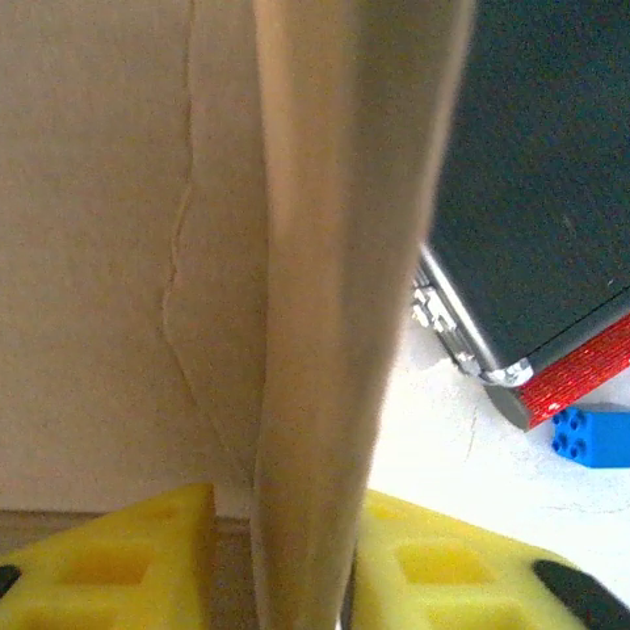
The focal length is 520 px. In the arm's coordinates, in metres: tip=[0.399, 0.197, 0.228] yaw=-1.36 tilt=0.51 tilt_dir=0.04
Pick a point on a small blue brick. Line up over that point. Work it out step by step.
Small blue brick: at (596, 439)
Where the gripper would land: (242, 406)
Offset right in the picture ~ 0.199 m
Offset up in the picture ~ -0.026 m
Picture right, in the arm's axes = (cos(yaw), sin(yaw)) = (cos(-1.36), sin(-1.36)) = (0.209, -0.978)
Picture up, in the arm's axes = (-sin(yaw), cos(yaw)) = (0.978, 0.209)
Move = offset right * picture right + offset up * picture up = 0.199 * (0.209, -0.978) + (-0.026) * (0.978, 0.209) = (0.016, -0.200) m
New position = tip + move = (0.399, 0.197) + (0.016, -0.200) = (0.415, -0.003) m
Length of the move = sqrt(0.016**2 + (-0.200)**2) = 0.201 m
Lined up already (within 0.02 m)? 0.201 >= 0.02, so no
